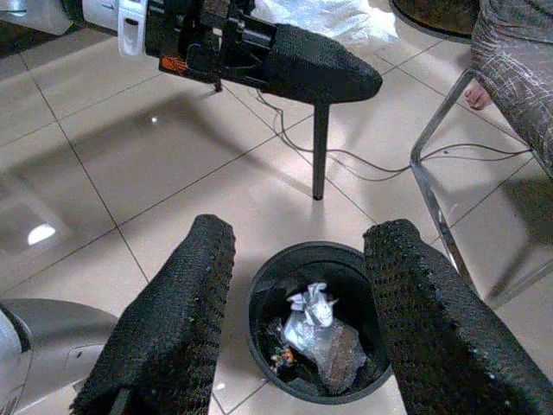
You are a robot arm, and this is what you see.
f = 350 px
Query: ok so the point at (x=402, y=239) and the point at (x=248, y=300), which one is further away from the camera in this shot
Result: The more distant is the point at (x=248, y=300).
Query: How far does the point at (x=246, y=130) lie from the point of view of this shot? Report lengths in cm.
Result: Close to 107.8 centimeters.
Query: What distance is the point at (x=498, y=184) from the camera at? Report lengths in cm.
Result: Estimated at 91.7 centimeters.
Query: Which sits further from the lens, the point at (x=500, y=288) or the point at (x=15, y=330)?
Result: That's the point at (x=500, y=288).
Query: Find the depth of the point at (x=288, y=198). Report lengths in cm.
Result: Its depth is about 93.0 centimeters.
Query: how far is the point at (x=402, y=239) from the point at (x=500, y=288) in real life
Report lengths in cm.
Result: My estimate is 84.2 centimeters.
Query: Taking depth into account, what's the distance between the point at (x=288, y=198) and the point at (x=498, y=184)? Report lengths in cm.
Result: Just about 55.7 centimeters.
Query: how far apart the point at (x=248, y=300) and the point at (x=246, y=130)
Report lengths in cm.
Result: Somewhere around 64.7 centimeters.
